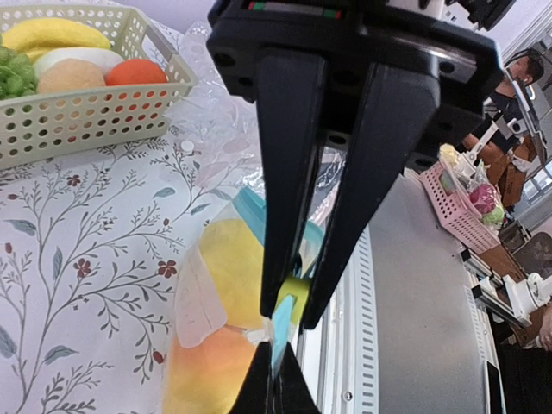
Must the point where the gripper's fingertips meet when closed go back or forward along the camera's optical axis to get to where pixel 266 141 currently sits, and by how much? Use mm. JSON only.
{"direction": "back", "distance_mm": 17}

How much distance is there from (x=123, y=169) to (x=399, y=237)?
45.6 centimetres

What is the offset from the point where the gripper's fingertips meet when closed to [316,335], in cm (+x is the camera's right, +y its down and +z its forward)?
(4.4, 8.5, 18.6)

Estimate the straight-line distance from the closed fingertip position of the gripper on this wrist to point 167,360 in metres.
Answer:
0.14

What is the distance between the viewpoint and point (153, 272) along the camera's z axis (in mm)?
231

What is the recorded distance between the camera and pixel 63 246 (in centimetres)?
19.5

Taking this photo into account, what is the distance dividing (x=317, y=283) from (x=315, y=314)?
0.01 meters

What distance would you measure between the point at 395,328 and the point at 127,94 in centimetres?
41.6

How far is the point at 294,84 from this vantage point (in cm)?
7.3

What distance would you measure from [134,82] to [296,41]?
245 millimetres

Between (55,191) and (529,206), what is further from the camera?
(529,206)

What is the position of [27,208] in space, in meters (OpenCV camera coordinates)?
(-0.210, 0.005, 0.190)

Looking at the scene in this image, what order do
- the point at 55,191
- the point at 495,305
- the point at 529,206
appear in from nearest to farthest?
1. the point at 55,191
2. the point at 495,305
3. the point at 529,206

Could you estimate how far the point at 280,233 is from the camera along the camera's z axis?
80 millimetres

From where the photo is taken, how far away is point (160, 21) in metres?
0.57

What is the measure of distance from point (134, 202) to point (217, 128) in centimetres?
11.0

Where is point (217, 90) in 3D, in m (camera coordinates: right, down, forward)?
(-0.060, -0.120, 0.297)

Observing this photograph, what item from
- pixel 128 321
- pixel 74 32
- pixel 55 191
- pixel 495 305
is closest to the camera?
pixel 128 321

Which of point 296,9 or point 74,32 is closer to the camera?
point 296,9

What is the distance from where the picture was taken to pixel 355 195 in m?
0.07

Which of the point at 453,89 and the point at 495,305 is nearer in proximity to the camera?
the point at 453,89

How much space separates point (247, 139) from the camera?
269 mm

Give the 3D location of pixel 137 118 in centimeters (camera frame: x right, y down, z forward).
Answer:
(-13.8, -8.6, 27.0)

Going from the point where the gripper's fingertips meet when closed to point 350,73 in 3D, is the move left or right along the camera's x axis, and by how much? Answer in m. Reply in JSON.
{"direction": "right", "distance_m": 0.022}

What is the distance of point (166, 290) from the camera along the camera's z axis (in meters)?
0.23

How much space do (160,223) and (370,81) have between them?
0.24 m

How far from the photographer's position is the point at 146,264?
0.23 m
